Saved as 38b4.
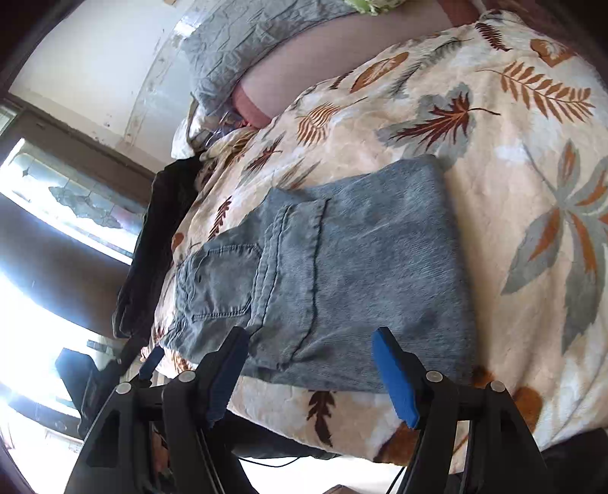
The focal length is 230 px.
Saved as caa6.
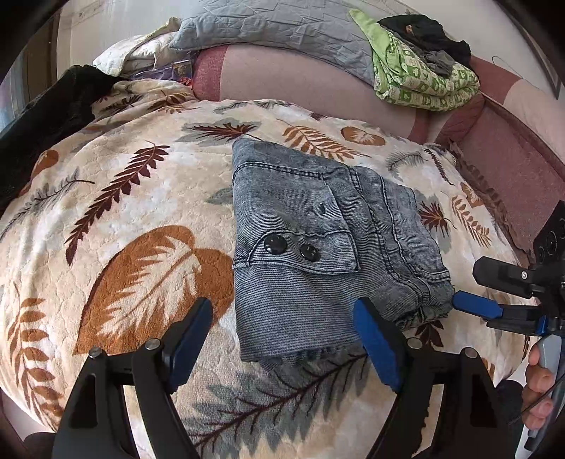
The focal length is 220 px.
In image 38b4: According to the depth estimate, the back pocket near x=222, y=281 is 0.291 m from the camera.
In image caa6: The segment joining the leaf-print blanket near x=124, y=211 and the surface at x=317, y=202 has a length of 0.203 m.
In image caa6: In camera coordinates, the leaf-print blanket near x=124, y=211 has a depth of 0.190 m.
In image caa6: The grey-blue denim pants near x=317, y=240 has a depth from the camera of 0.151 m.
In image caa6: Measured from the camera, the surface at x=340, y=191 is 0.194 m away.
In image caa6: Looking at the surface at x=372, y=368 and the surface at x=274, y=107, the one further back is the surface at x=274, y=107.
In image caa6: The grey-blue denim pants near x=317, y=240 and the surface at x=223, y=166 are 0.182 m apart.
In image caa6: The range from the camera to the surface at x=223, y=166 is 0.266 m.
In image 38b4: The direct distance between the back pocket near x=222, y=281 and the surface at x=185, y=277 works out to 0.141 m.
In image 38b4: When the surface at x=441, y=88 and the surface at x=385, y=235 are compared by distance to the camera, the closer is the surface at x=385, y=235.
